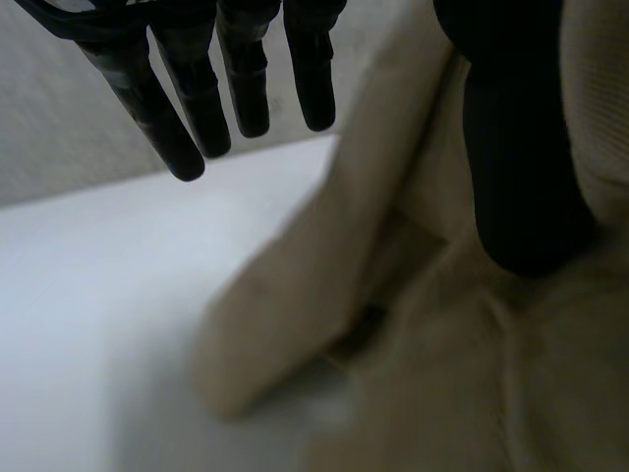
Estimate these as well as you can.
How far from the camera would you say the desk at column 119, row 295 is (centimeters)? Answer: 41
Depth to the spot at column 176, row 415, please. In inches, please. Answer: 13
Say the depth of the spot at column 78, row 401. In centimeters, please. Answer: 33
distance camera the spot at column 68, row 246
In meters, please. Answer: 0.46
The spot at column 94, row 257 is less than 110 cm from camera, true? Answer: Yes
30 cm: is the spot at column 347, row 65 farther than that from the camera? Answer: Yes
